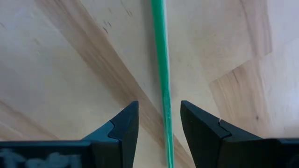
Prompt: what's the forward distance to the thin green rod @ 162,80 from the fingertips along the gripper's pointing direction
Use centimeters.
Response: 0.7 centimeters.

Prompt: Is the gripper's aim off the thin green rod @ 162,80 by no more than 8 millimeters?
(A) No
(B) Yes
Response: (A) No

